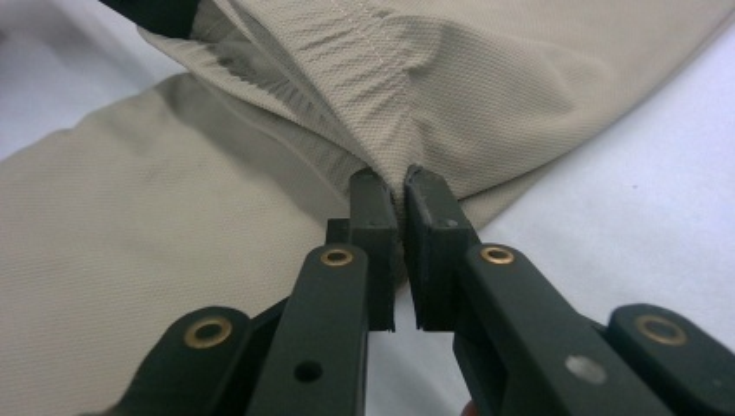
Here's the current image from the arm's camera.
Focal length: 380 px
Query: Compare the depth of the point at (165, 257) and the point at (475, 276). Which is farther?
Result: the point at (165, 257)
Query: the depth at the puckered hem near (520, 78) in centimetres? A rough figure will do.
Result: 12 cm
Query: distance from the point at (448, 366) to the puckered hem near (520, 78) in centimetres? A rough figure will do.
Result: 9 cm
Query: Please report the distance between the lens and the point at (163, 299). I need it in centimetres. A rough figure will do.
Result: 12 cm
